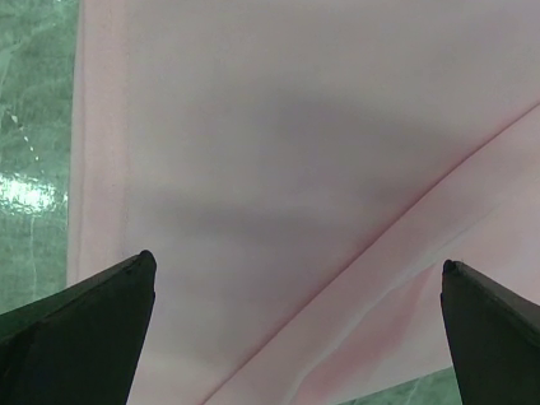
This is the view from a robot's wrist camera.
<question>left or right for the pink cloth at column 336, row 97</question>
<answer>right</answer>
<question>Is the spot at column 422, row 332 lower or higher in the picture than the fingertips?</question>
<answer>lower</answer>
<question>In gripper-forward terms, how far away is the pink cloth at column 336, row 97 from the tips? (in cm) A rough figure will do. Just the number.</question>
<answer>10</answer>
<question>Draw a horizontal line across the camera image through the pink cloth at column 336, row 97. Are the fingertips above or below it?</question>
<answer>below</answer>
